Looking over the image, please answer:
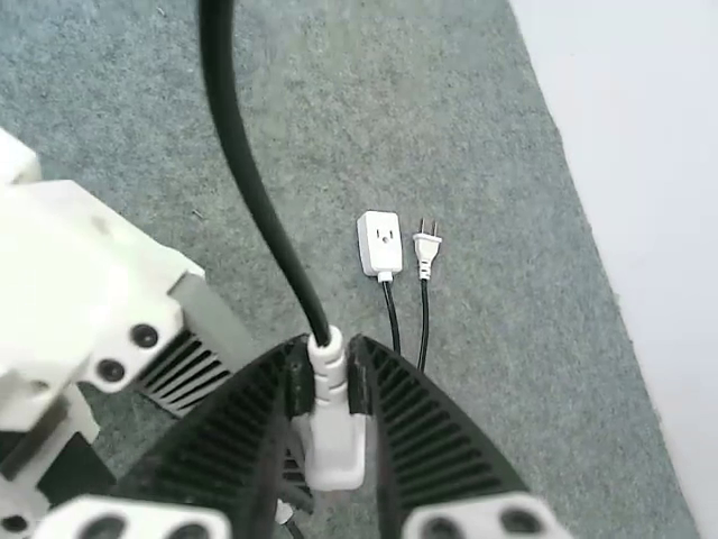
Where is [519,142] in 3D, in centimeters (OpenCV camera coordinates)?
(15.5, -13.2, 52.5)

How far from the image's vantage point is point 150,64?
374mm

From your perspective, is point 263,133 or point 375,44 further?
point 375,44

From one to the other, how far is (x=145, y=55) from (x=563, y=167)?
0.413m

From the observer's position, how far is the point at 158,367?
122 mm

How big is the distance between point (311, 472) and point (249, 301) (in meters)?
0.242

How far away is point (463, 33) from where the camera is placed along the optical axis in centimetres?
53.0

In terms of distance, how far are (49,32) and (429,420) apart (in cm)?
39.3

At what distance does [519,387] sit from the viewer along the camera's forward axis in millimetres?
444

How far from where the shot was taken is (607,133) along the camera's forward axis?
51.2 centimetres

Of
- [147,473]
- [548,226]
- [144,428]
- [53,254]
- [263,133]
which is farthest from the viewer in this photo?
[548,226]

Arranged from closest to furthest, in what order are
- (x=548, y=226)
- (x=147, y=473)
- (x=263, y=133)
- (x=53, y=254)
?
(x=147, y=473)
(x=53, y=254)
(x=263, y=133)
(x=548, y=226)

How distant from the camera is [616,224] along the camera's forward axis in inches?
20.35

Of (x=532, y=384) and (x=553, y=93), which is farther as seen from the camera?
(x=553, y=93)

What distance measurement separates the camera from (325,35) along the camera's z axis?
0.450 m

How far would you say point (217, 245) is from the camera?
36.0cm

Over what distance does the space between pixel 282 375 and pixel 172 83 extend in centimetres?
33.5

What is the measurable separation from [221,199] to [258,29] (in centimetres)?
15.7

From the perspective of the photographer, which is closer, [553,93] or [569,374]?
[569,374]

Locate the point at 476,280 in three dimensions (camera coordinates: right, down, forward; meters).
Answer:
(0.095, 0.009, 0.455)

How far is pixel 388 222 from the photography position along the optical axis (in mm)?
407

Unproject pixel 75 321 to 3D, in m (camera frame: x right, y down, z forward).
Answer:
(-0.057, 0.010, 0.099)

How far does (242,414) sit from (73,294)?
0.134 ft
